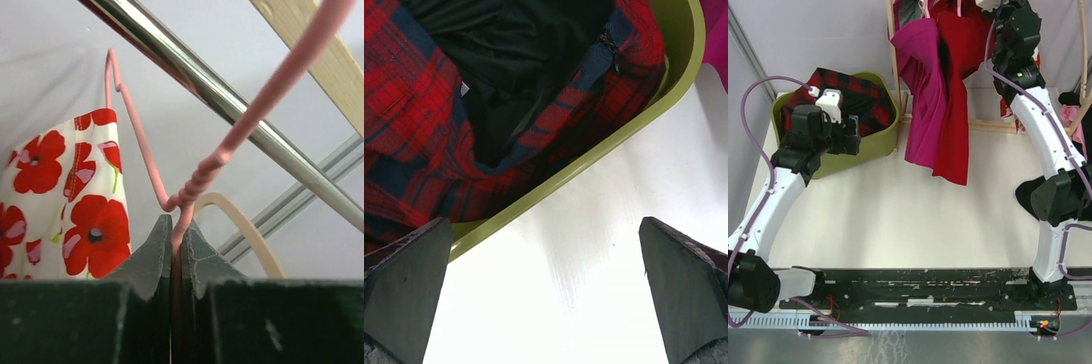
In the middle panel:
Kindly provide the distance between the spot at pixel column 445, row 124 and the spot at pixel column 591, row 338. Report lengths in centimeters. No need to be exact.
27cm
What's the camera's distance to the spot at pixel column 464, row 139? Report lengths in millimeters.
248mm
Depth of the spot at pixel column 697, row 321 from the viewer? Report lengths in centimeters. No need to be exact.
9cm
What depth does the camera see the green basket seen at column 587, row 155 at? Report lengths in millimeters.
208mm
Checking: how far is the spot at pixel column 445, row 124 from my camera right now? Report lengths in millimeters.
262mm
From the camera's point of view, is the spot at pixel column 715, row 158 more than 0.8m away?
No
